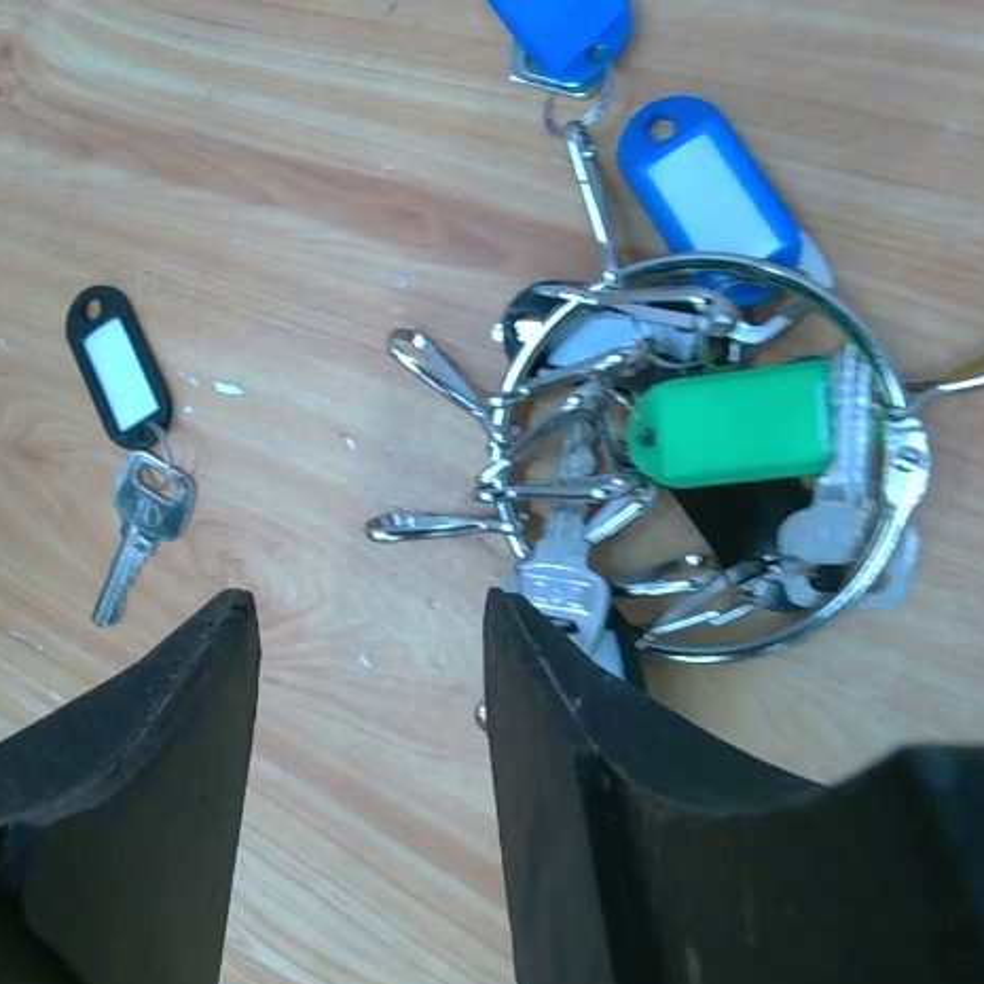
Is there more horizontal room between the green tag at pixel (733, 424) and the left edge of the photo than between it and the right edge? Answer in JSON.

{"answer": "yes"}

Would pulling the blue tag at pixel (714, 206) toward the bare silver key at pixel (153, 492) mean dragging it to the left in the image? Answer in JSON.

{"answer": "yes"}

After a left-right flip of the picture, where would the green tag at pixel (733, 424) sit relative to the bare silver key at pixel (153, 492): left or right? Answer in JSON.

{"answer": "left"}

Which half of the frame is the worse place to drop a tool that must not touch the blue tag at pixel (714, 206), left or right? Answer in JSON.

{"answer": "right"}

